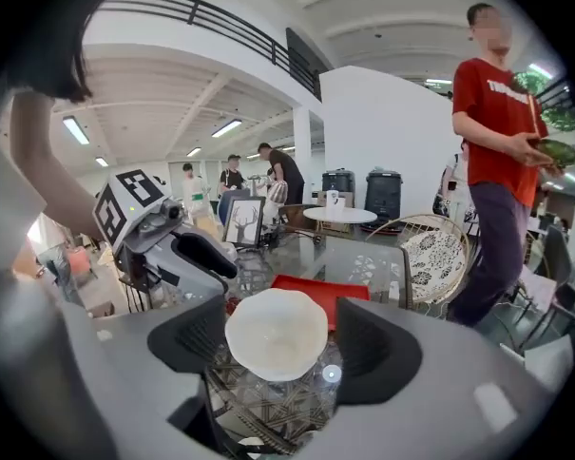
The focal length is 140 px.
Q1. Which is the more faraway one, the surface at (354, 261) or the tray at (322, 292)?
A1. the surface at (354, 261)

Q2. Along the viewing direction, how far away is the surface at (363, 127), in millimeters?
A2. 2352 millimeters

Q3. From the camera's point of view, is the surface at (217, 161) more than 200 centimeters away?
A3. yes

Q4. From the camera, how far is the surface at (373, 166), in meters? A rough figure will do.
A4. 2.45 meters

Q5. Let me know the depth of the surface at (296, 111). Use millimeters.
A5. 2293 millimeters

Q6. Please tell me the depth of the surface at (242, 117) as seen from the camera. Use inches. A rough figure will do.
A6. 109 inches

